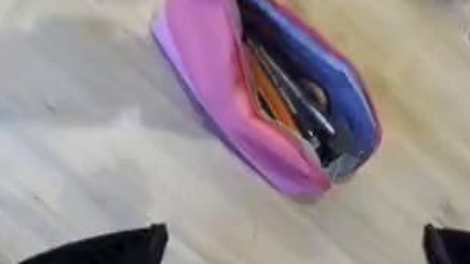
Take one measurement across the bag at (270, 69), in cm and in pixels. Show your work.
Real span ≈ 12.0 cm
Endpoints: (216, 129), (308, 29)
Apparent span = sqrt((308 - 216)^2 + (129 - 29)^2) = 136 px
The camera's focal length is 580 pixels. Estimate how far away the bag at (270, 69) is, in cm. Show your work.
Depth = focal length * real span / apparent span = 580 * 12.0 / 136 = 51.2 cm
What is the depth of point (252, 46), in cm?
51.6
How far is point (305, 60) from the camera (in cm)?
49.8
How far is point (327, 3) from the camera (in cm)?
59.6
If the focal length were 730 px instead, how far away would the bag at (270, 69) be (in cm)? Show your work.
Depth = focal length * real span / apparent span = 730 * 12.0 / 136 = 64.4 cm
